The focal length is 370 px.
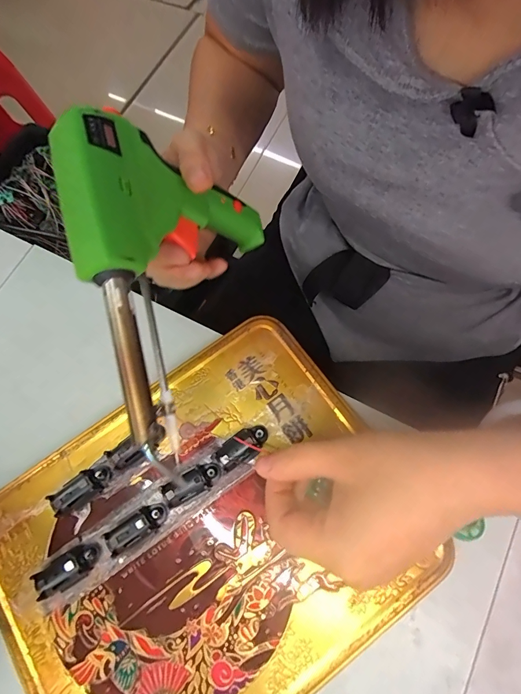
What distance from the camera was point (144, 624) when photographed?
20.9cm

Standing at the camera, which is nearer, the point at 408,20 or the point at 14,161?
the point at 408,20

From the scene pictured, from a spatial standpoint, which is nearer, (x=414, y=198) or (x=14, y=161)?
(x=414, y=198)

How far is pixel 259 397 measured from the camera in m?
0.243

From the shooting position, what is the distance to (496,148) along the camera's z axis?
0.619ft

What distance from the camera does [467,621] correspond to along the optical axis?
8.41 inches

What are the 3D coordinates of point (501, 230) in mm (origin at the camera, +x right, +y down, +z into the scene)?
(138, -67, 215)

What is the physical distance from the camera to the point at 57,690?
20.2 cm

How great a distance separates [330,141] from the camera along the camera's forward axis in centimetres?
24.7

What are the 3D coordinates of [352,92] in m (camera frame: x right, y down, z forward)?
(0.056, -0.155, 0.227)

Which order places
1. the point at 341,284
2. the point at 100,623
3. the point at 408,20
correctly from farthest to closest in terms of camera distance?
the point at 341,284 > the point at 100,623 > the point at 408,20

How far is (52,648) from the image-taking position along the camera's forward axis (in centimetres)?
20.8

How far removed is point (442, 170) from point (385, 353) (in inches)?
8.93

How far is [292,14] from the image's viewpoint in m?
0.222

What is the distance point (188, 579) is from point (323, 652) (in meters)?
0.082

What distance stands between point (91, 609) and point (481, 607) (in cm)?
22.4

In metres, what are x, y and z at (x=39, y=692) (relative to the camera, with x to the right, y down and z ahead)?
(-0.119, 0.187, 0.202)

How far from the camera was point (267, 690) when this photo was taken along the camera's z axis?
0.648 ft

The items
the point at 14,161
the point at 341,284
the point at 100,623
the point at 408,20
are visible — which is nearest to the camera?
the point at 408,20

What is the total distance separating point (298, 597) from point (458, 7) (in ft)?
1.012

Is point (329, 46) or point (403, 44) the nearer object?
point (403, 44)

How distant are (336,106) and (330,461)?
212 millimetres

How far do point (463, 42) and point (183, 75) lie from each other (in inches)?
74.53
